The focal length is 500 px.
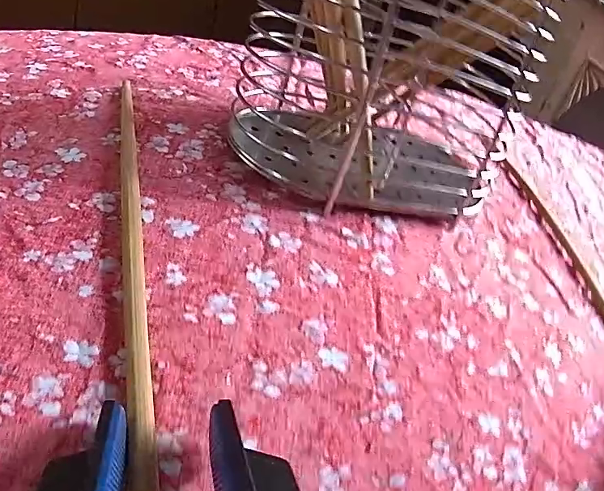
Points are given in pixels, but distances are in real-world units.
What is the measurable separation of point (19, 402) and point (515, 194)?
11.91 inches

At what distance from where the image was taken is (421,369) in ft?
0.557

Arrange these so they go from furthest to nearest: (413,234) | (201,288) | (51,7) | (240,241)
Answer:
(51,7) > (413,234) > (240,241) > (201,288)

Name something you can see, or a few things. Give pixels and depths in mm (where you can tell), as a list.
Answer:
- wire utensil rack [393,57]
- chopstick [137,333]: 136 mm

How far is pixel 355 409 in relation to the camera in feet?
0.487

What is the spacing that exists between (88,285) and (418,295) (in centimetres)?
12.6

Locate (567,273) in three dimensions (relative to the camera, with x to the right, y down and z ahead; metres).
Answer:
(0.159, 0.012, 0.266)

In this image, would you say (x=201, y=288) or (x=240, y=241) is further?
(x=240, y=241)

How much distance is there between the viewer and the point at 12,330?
12.3 centimetres

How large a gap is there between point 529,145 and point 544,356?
25.2cm

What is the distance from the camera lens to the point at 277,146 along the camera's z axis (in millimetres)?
233

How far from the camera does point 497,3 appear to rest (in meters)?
0.217

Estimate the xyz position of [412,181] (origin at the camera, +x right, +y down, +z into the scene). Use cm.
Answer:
(5.8, -3.3, 25.4)

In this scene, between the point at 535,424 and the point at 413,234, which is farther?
the point at 413,234

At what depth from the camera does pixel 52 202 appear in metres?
0.165

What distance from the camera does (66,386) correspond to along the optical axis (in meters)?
0.119

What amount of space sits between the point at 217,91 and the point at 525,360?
0.670 feet

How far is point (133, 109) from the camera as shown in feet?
0.736
